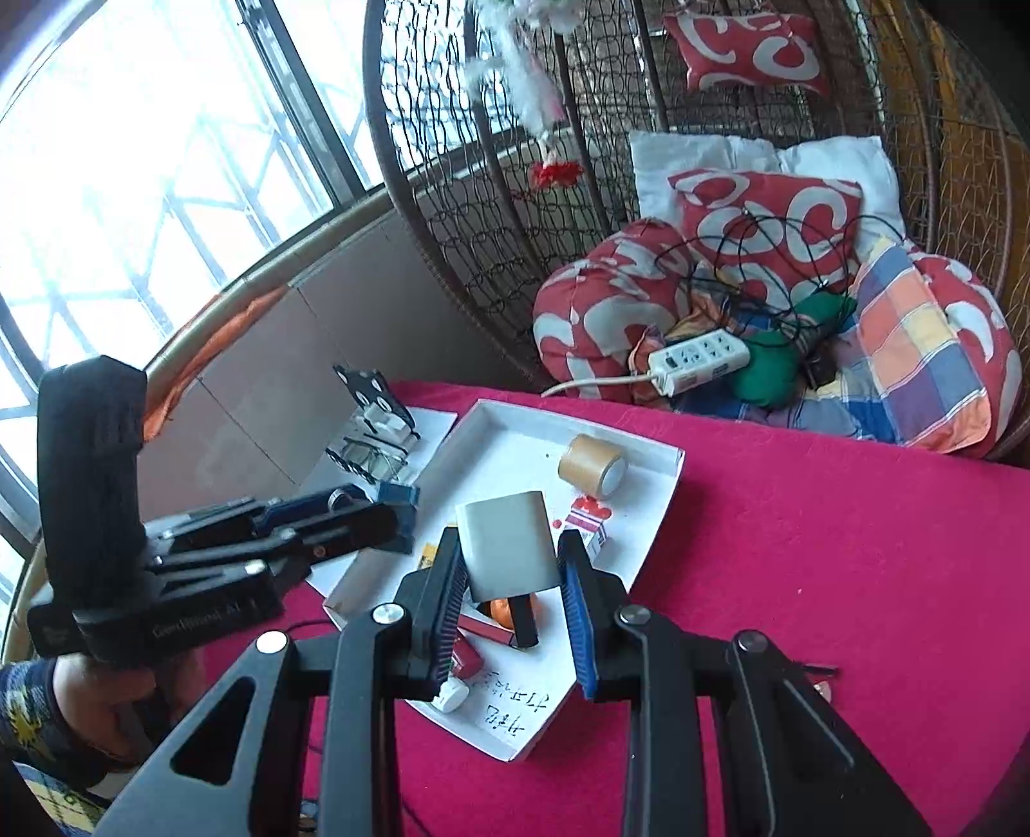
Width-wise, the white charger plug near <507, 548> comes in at 2.4 cm.
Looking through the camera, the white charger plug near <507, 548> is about 10.2 cm away.
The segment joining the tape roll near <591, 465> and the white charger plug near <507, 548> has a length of 26.0 cm.
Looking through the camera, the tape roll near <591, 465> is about 35.2 cm away.
